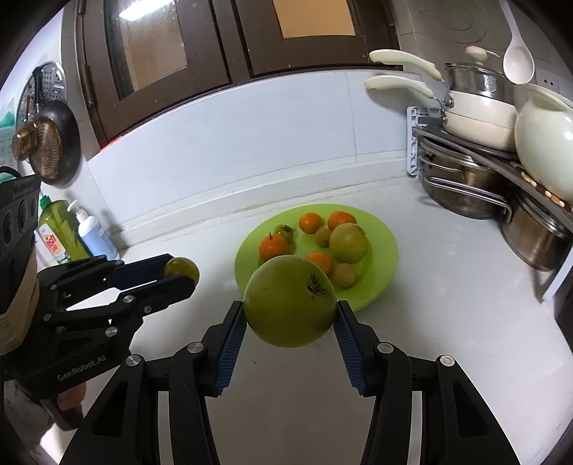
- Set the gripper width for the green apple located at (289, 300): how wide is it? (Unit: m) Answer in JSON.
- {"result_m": 0.045}
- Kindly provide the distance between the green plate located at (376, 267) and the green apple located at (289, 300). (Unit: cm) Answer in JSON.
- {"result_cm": 18.9}
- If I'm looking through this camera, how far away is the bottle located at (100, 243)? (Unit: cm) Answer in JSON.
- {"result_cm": 35.8}
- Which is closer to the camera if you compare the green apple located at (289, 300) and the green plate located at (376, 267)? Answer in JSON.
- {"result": "green apple"}
